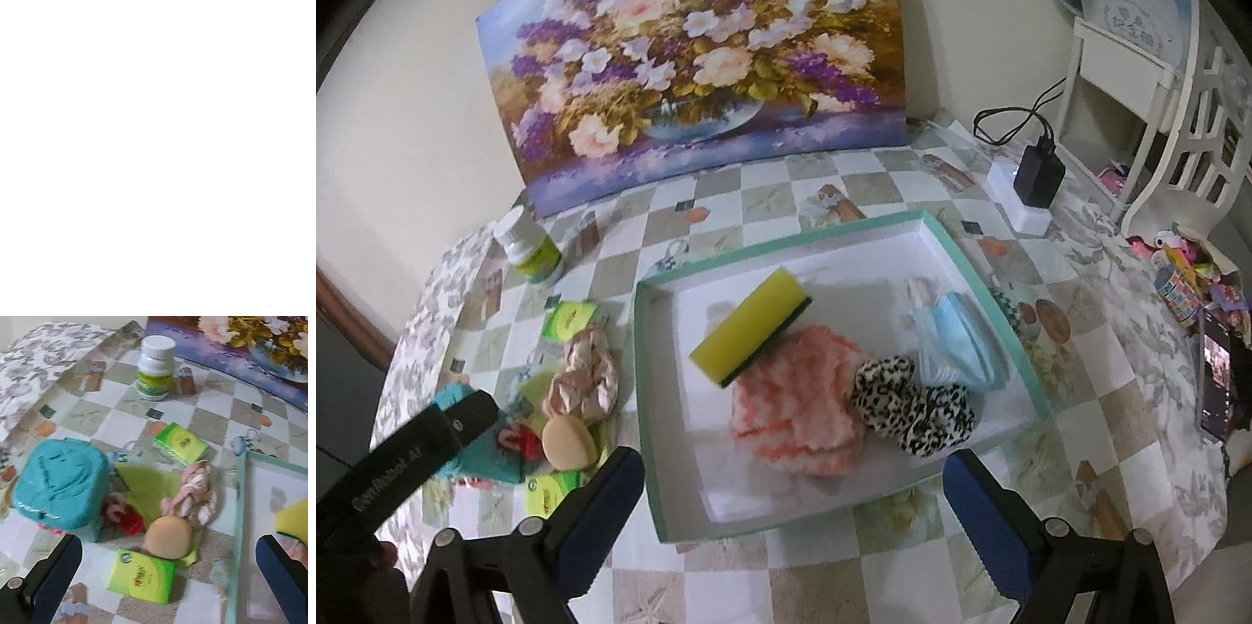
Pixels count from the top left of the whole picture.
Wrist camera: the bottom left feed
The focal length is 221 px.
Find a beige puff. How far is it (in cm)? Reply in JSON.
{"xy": [168, 537], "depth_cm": 22.3}
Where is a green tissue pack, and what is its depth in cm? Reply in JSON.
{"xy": [141, 575], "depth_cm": 20.4}
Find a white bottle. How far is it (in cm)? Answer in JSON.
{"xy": [155, 369], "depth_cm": 30.4}
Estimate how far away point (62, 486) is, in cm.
16.9
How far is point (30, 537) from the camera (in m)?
0.222
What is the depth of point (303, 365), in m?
0.369
